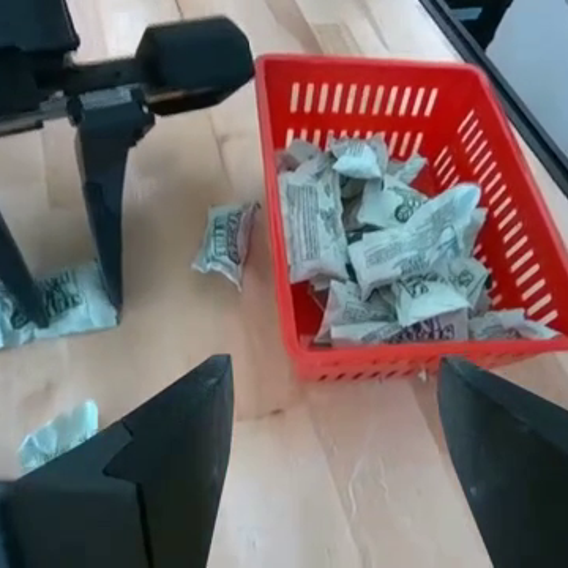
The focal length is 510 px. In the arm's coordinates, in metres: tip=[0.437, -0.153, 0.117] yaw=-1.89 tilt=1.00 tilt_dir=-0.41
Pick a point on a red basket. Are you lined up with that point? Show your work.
Red basket: at (327, 97)
Going straight down, the gripper lands at: (281, 500)
Gap right in the picture ≈ 0.012 m
Gap up in the picture ≈ 0.173 m
Picture right, in the arm's axes = (cos(yaw), sin(yaw)) = (cos(-1.89), sin(-1.89)) = (-0.314, -0.949)
Picture up, in the arm's axes = (-sin(yaw), cos(yaw)) = (0.949, -0.314)
Move = gap right · picture right + gap up · picture up = 0.012 · (-0.314, -0.949) + 0.173 · (0.949, -0.314) = (0.160, -0.066) m
New position = tip + move = (0.437, -0.153) + (0.160, -0.066) = (0.597, -0.219) m
Length of the move = √(0.160² + (-0.066)²) = 0.173 m
Lined up (within 0.02 m)? 0.173 ≥ 0.02, so no
